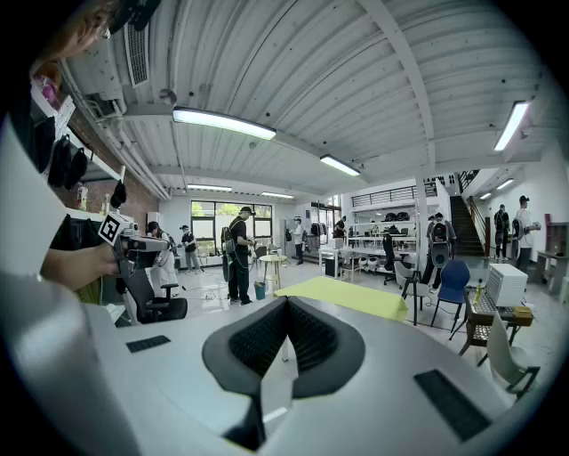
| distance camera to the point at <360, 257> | 4.18 metres. |
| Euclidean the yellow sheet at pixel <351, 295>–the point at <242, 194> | 5.75 metres. |
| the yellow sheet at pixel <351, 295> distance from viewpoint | 0.98 metres. |
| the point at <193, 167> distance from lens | 3.03 metres. |
